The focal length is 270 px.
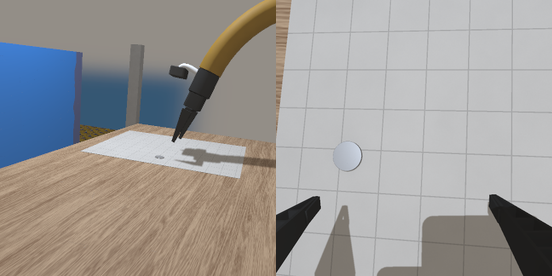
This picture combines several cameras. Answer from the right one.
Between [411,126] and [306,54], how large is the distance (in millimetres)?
107

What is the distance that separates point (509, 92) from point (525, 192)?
72 mm

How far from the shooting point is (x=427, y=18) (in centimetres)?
20.8

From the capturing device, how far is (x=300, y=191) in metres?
0.206

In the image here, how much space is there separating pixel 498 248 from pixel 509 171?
0.173ft

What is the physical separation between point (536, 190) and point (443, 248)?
0.077 m

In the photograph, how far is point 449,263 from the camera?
184 millimetres

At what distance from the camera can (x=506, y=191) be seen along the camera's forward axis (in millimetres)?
184

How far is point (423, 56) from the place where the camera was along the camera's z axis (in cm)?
20.5

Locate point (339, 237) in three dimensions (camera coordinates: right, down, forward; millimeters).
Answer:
(-54, 73, 197)

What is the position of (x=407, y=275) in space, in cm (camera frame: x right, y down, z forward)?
(-0.5, 9.7, 18.7)

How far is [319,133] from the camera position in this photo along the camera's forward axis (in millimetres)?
209

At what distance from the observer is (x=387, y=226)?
19.3 centimetres

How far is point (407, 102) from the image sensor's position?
0.664ft

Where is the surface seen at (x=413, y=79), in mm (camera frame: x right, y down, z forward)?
(-1, -45, 204)

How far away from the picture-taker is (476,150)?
7.50 inches

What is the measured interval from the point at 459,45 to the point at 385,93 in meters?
0.067
